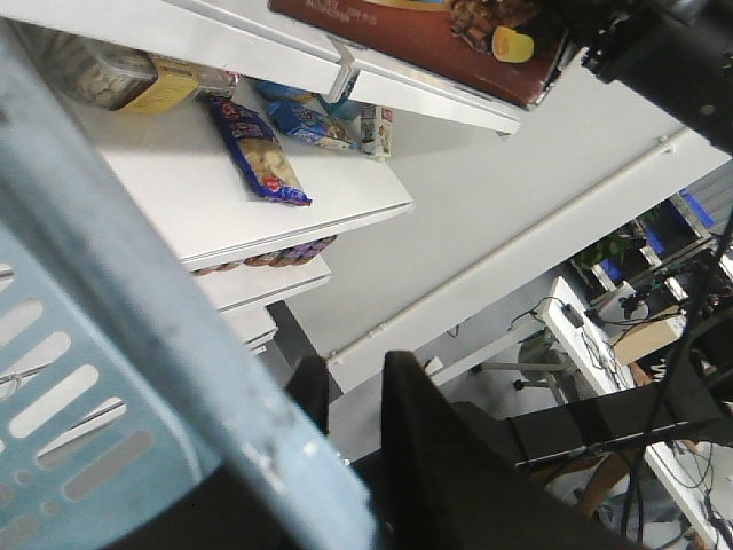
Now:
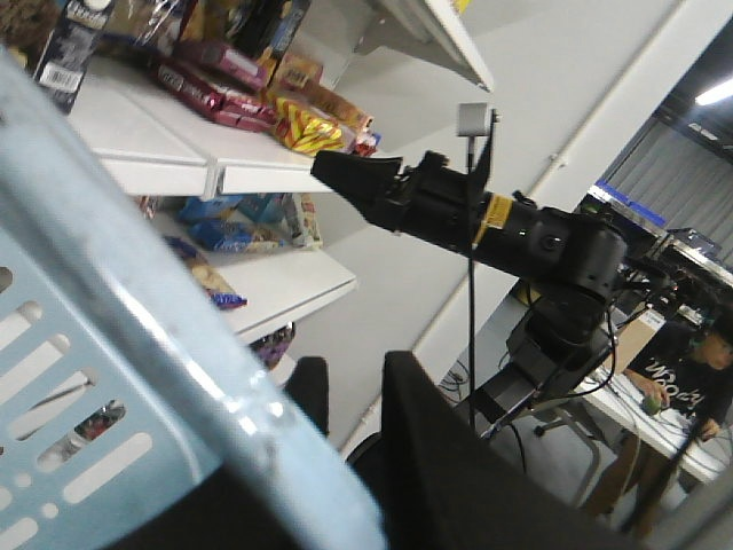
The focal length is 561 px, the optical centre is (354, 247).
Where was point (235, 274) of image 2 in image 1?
[302, 167]
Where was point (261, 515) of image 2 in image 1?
on the gripper
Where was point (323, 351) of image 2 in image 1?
[350, 258]
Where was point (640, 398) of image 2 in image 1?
hidden
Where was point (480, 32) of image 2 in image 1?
out of view
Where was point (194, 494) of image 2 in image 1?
on the gripper
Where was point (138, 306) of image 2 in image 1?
moved
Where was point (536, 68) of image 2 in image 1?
hidden
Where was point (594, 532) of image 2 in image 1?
on the gripper
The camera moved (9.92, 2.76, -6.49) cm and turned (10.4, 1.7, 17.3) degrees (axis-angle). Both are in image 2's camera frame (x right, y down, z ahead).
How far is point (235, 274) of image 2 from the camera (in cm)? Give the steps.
Match in image 1: (302, 167)
Lens distortion: small
With the camera's turn undone = (302, 167) rotated by (-10.4, -1.7, -17.3) degrees = (280, 289)
Shift in x = 280 − 235 = 45 px
Pixels from centre = 280 − 354 = -74 px
Depth = (focal length × move right − pixels from centre × move ahead) ÷ shift = (561 × 9.92 − (-74) × (-6.49)) ÷ 45 = (5565.12 − 480.26) ÷ 45 = 5084.86 ÷ 45 = 113.0 cm
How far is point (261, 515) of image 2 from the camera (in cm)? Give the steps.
Match in image 1: it moves with the camera, so can't triangulate
Depth by eye ≈ 6.4 cm
